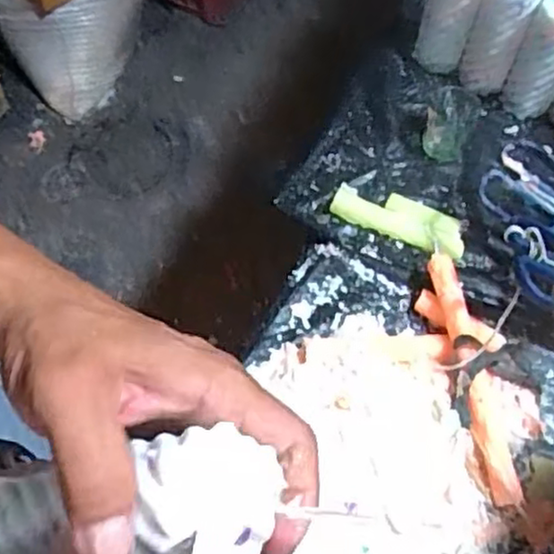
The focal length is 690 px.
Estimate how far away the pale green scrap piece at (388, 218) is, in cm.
63.9
